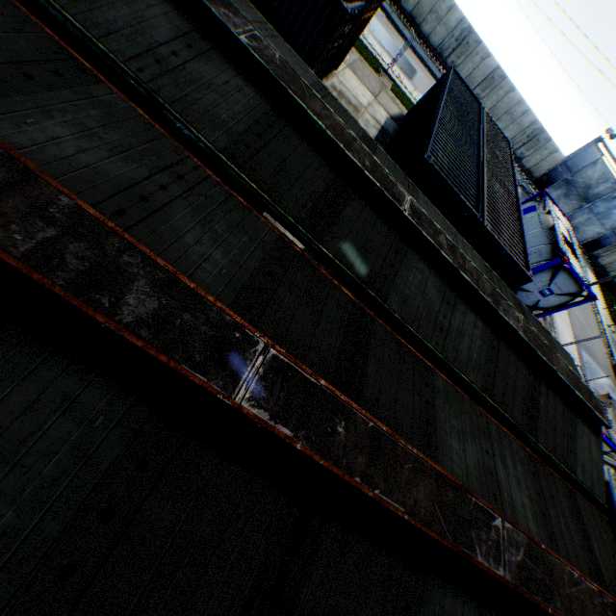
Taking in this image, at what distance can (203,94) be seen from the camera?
3.31m

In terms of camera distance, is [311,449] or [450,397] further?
[450,397]

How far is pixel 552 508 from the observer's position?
13.6 ft

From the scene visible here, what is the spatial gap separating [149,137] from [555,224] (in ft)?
63.9

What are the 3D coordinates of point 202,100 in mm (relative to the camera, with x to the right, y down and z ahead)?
(-1125, -2214, 3287)

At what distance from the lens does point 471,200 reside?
9602 millimetres

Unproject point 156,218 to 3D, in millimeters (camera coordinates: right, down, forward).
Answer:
(-1165, -684, 2367)

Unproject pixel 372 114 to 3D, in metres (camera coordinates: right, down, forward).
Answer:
(3.16, -9.58, 15.21)

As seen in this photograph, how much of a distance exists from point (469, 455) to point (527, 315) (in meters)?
4.49

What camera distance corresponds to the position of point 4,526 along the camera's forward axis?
143 cm

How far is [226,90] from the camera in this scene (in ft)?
11.5

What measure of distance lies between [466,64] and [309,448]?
122 feet

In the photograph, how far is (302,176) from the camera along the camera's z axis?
374 cm

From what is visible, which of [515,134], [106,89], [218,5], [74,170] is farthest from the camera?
[515,134]

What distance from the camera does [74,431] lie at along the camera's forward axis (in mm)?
1642

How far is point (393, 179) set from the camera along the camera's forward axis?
4.57 metres

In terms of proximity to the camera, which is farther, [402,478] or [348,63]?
[348,63]

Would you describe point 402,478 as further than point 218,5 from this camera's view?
No

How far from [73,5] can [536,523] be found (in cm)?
732

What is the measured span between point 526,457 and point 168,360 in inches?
199

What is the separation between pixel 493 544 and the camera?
2.83 meters

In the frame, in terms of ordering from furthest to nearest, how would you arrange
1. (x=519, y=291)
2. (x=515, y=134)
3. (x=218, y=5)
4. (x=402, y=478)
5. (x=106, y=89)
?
(x=515, y=134), (x=519, y=291), (x=218, y=5), (x=106, y=89), (x=402, y=478)

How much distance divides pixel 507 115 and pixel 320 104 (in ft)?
114
